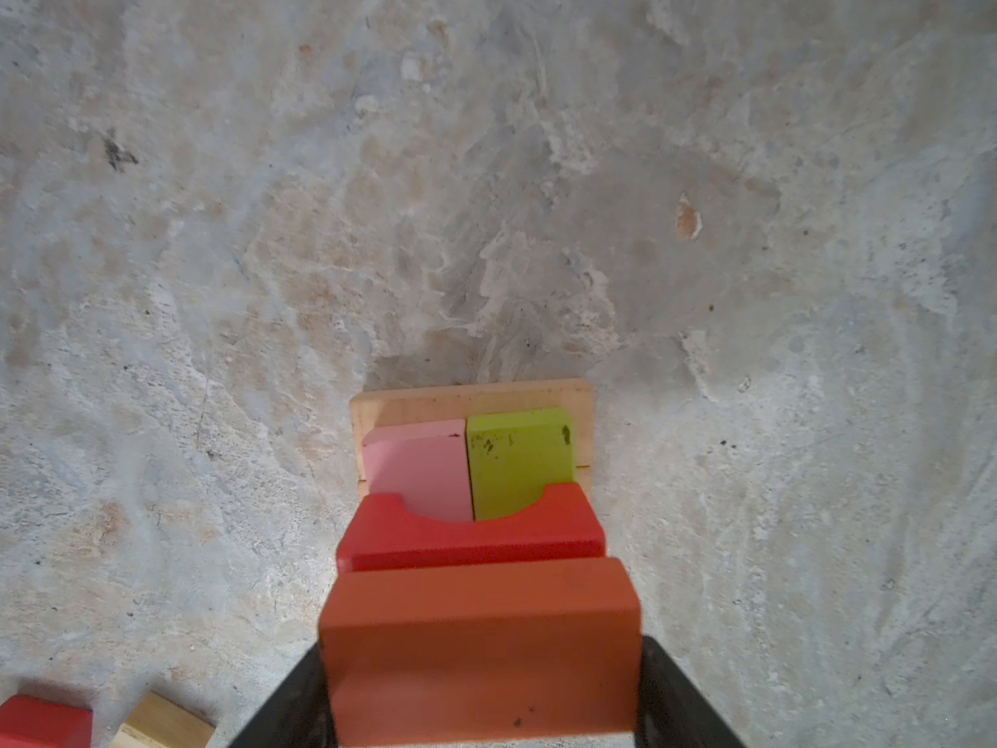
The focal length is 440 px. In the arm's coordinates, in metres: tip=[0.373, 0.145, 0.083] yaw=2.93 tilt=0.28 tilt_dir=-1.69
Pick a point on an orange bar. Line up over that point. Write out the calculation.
Orange bar: at (496, 651)
Where the gripper would land: (479, 663)
Gap right in the image ≈ 0.003 m
Gap up in the image ≈ 0.010 m
Image right, in the arm's axes = (cos(yaw), sin(yaw)) = (cos(2.93), sin(2.93)) = (-0.978, 0.210)
Image up, in the arm's axes = (-sin(yaw), cos(yaw)) = (-0.210, -0.978)
Move = gap right × image right + gap up × image up = 0.003 × (-0.978, 0.210) + 0.010 × (-0.210, -0.978) = (-0.005, -0.009) m
Target = tip + move = (0.373, 0.145) + (-0.005, -0.009) = (0.368, 0.136) m
Distance to move = √((-0.005)² + (-0.009)²) = 0.010 m
Lined up before moving (within 0.02 m)? 0.010 < 0.02, so yes
